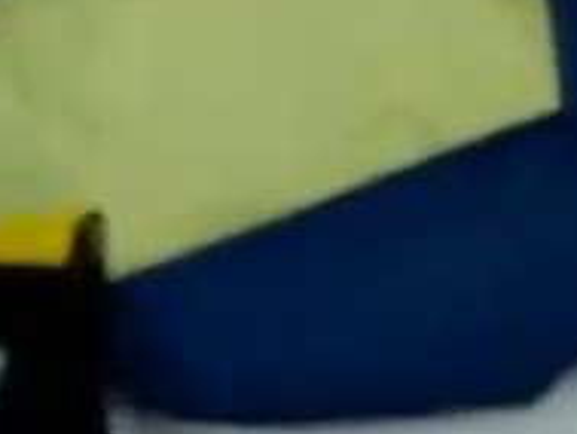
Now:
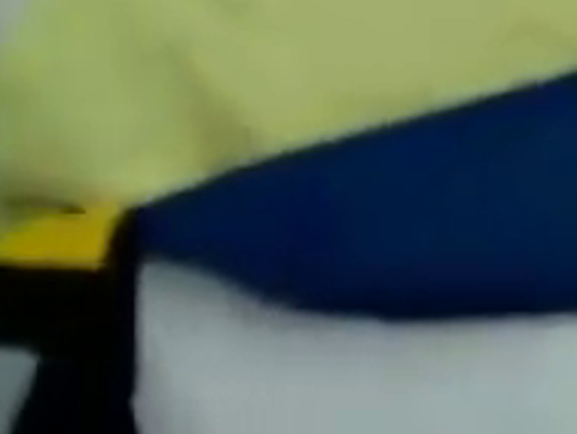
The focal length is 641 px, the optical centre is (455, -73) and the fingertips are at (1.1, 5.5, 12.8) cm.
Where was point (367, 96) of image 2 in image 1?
[229, 200]
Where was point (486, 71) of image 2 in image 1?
[346, 167]
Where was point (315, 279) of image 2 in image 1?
[193, 394]
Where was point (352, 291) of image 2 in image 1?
[230, 404]
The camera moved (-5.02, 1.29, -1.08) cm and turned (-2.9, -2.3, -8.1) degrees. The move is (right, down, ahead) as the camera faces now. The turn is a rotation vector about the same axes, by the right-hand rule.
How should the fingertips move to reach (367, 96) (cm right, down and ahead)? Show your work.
Match in image 1: (229, 200)
Lens distortion: too large to triangulate
Estimated depth ≈ 21.5 cm
Right of the camera = (x - centre x) * depth / focal length = (367 - 455) * 21.5 / 641 = -3.0 cm
Down from the camera = (y - centre y) * depth / focal length = (96 - (-73)) * 21.5 / 641 = 5.7 cm
From the fingertips = (right, down, depth) - fingertips = (-3.0, 5.7, 21.5) - (1.1, 5.5, 12.8) = (-4.1, 0.2, 8.7) cm
Between the fingers? no
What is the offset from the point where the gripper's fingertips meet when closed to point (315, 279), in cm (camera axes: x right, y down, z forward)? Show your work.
Match in image 1: (193, 394)
Lens distortion: too large to triangulate
Estimated depth ≈ 14.9 cm
Right of the camera ≈ -3.7 cm
Down from the camera ≈ 9.3 cm
From the fingertips = (right, down, depth) - fingertips = (-3.7, 9.3, 14.9) - (1.1, 5.5, 12.8) = (-4.8, 3.8, 2.1) cm
Between the fingers? no
